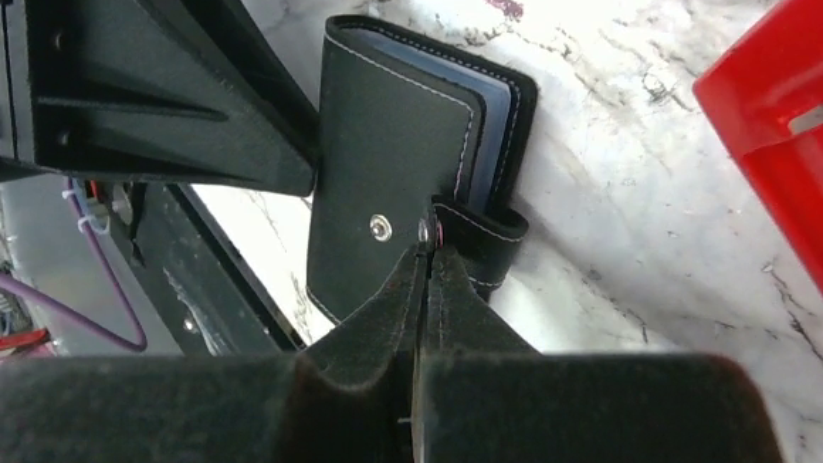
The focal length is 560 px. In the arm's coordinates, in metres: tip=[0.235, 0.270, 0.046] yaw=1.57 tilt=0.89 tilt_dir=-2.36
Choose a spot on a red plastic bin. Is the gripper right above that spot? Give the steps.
Red plastic bin: at (805, 101)
Spot straight below the gripper: (510, 223)
Error right in the image ≈ 0.082 m
Error up in the image ≈ 0.050 m
Image right, in the arm's axes = (cos(yaw), sin(yaw)) = (cos(1.57), sin(1.57)) = (0.001, 1.000)
Image up, in the arm's axes = (-sin(yaw), cos(yaw)) = (-1.000, 0.001)
Move = error right × image right + error up × image up = 0.082 × (0.001, 1.000) + 0.050 × (-1.000, 0.001) = (-0.050, 0.082) m
Goal = tip + move = (0.235, 0.270) + (-0.050, 0.082) = (0.185, 0.352) m
Distance to move = √((-0.050)² + 0.082²) = 0.096 m
Lined up (within 0.02 m)? 0.096 ≥ 0.02, so no
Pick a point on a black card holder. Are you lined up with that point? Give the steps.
Black card holder: at (402, 131)
Spot straight below the gripper: (510, 223)
Error right in the image ≈ -0.019 m
Error up in the image ≈ 0.031 m
Image right, in the arm's axes = (cos(yaw), sin(yaw)) = (cos(1.57), sin(1.57)) = (0.001, 1.000)
Image up, in the arm's axes = (-sin(yaw), cos(yaw)) = (-1.000, 0.001)
Move = error right × image right + error up × image up = -0.019 × (0.001, 1.000) + 0.031 × (-1.000, 0.001) = (-0.031, -0.019) m
Goal = tip + move = (0.235, 0.270) + (-0.031, -0.019) = (0.204, 0.251) m
Distance to move = √((-0.031)² + (-0.019)²) = 0.036 m
Lined up (within 0.02 m)? 0.036 ≥ 0.02, so no
